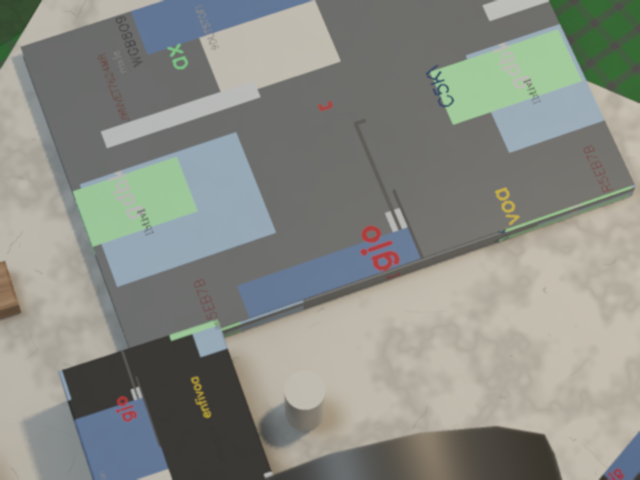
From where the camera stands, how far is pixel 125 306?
95.6 centimetres

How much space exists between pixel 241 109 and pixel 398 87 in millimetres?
72

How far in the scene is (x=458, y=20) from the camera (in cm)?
101.1

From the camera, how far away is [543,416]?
0.950m

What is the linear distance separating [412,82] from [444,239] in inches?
3.09

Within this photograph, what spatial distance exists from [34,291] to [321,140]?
5.71 inches

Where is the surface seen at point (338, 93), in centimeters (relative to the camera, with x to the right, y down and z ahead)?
(0.8, -6.7, 99.6)

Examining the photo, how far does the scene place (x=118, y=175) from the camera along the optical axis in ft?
3.213

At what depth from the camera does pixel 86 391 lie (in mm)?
910

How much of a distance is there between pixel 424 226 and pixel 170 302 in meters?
0.117

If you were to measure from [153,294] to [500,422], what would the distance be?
0.161 metres

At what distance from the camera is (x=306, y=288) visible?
960mm

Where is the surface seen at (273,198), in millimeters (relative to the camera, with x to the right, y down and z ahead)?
(-21, -18, 976)

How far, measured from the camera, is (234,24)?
1.009m

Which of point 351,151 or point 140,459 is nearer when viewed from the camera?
point 140,459

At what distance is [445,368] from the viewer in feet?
3.142

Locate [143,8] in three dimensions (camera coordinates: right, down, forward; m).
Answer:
(-0.081, -0.107, 1.011)

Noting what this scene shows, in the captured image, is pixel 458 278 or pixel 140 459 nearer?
pixel 140 459

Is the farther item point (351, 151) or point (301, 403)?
point (351, 151)

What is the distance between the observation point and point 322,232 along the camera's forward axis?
97.0 centimetres

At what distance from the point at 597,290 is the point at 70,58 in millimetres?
261
